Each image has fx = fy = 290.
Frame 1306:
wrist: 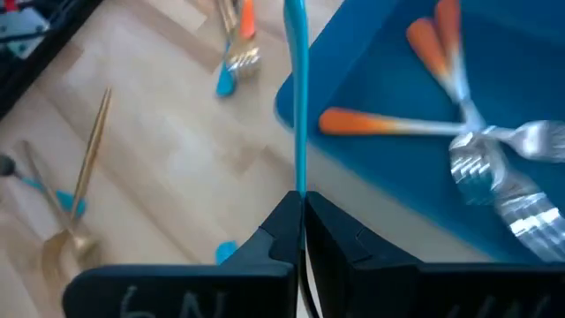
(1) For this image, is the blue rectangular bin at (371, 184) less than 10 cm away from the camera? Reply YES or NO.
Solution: NO.
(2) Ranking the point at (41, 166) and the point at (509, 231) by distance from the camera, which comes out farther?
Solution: The point at (41, 166).
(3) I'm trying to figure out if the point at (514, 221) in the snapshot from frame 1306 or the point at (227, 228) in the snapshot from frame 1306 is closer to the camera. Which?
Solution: The point at (514, 221) in the snapshot from frame 1306.
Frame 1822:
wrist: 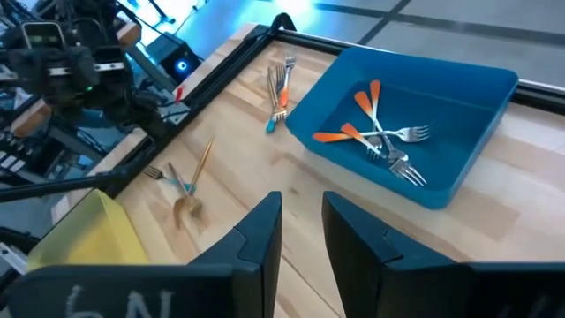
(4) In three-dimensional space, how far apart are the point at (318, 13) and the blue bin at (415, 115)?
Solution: 239 cm.
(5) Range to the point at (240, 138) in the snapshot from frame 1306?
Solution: 27 cm.
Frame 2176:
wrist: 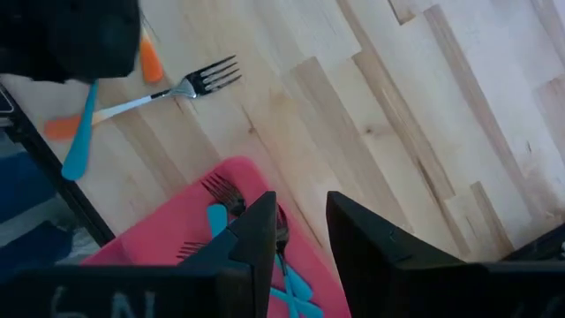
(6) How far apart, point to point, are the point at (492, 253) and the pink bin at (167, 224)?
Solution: 36 cm.
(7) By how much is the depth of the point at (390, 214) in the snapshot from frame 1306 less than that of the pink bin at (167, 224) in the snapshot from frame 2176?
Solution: 9 cm.
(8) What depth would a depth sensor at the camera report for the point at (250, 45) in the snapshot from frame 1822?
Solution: 76 cm.
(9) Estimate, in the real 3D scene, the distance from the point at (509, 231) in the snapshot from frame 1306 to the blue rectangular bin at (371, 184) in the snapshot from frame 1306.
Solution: 10 cm.
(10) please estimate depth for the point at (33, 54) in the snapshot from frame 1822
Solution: 36 cm.
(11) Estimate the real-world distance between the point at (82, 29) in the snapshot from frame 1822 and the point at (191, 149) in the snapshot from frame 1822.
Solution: 30 cm.
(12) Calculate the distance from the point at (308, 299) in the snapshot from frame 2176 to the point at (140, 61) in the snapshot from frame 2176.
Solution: 31 cm.
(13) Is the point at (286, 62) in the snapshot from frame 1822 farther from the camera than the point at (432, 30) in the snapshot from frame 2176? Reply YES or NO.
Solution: YES.
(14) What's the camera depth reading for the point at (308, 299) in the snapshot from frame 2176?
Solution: 32 cm.
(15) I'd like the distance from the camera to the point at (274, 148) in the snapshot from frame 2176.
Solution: 30 cm.
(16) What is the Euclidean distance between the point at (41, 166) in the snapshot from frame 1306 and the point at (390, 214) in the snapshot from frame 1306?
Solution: 37 cm.
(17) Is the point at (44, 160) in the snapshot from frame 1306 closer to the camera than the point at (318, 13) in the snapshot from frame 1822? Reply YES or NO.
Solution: YES.
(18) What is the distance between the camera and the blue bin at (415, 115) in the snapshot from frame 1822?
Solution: 44 cm.
